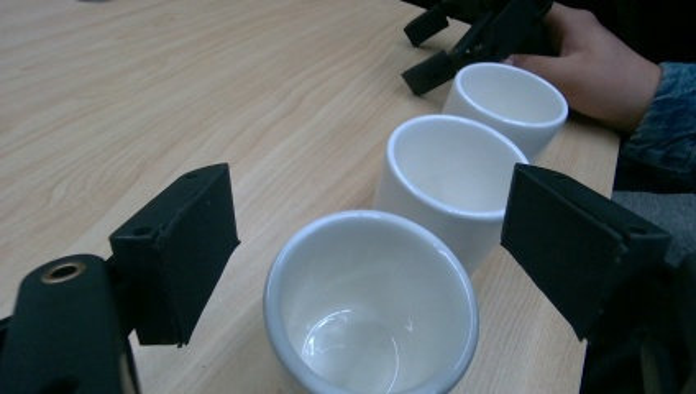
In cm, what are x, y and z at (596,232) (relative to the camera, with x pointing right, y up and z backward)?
(5.0, -0.7, -7.0)

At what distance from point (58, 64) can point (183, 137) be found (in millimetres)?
143

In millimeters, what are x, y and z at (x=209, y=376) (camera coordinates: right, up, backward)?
(-57, -76, -148)

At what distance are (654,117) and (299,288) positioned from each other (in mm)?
302

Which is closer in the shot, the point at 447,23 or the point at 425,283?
the point at 425,283

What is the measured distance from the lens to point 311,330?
0.159 metres

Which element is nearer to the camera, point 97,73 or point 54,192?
point 54,192

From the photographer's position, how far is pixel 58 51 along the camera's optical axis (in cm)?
29.8

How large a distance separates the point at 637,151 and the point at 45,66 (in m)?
0.482

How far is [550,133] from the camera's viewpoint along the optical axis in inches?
7.23

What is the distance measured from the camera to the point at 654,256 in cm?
6.5

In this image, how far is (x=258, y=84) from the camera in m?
0.296

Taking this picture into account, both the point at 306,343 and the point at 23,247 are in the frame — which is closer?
the point at 306,343

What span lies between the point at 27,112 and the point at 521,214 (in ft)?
1.024

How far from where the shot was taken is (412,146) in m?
0.169

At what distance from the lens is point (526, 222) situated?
92 millimetres

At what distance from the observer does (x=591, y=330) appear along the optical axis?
73mm

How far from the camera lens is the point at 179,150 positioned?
9.22 inches

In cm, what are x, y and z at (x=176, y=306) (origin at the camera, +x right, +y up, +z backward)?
(-3.5, -2.3, -7.2)

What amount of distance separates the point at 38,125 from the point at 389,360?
0.876ft

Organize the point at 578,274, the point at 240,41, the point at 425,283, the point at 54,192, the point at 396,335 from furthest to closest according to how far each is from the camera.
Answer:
the point at 240,41, the point at 54,192, the point at 396,335, the point at 425,283, the point at 578,274

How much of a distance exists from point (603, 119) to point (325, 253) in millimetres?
288

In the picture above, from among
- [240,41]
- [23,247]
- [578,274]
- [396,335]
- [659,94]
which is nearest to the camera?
[578,274]
